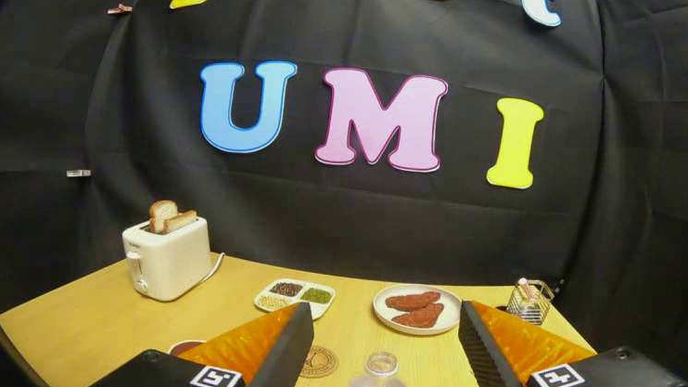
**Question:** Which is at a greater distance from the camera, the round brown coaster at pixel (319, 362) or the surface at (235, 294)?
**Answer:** the surface at (235, 294)

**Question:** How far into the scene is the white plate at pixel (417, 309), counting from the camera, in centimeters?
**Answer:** approx. 59.8 cm

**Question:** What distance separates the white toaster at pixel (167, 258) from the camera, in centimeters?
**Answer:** approx. 54.5 cm

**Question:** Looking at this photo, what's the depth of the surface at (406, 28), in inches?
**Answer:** approx. 30.8 in

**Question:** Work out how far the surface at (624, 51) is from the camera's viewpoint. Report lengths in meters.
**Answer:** approx. 0.613 m

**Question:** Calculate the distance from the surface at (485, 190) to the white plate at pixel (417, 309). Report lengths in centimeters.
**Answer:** approx. 45.2 cm

